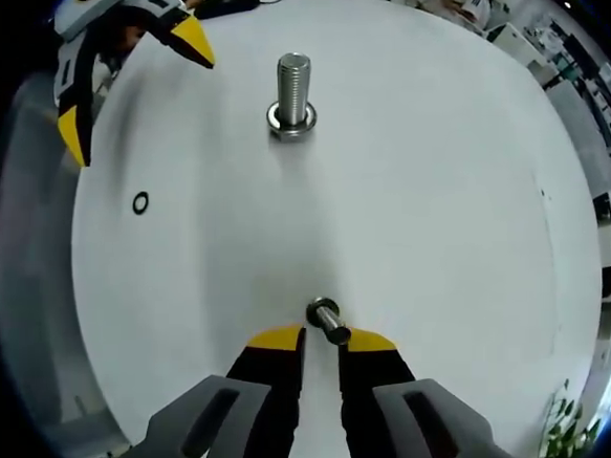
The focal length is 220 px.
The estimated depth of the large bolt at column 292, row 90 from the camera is 111 millimeters.
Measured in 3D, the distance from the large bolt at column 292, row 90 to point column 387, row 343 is 139 millimeters.
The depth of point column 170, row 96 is 164 millimeters.
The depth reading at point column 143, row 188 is 144 millimeters.
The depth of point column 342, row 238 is 144 millimeters.
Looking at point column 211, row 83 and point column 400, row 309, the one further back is point column 211, row 83.
